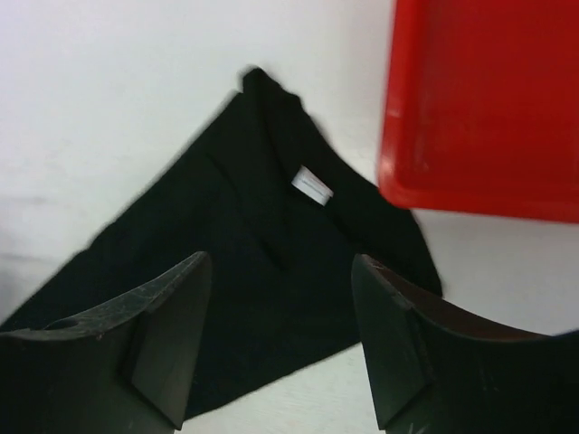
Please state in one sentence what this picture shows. The picture shows a dark piece of fabric with a small white tag lying on a pale surface, next to part of a red container, with two dark gripper fingers in the foreground.
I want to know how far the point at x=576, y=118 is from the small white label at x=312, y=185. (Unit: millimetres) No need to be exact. 202 mm
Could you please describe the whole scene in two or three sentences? A dark cloth, possibly a garment, is spread on a whitish surface, and a small white tag is visible near its upper edge. Part of a red bin or tray with a rounded corner occupies the upper right. Two black gripper fingers extend into view from the bottom of the image.
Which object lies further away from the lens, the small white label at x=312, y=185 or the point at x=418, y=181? The small white label at x=312, y=185
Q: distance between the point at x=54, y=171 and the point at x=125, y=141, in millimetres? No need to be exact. 112 mm
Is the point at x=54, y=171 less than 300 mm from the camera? No
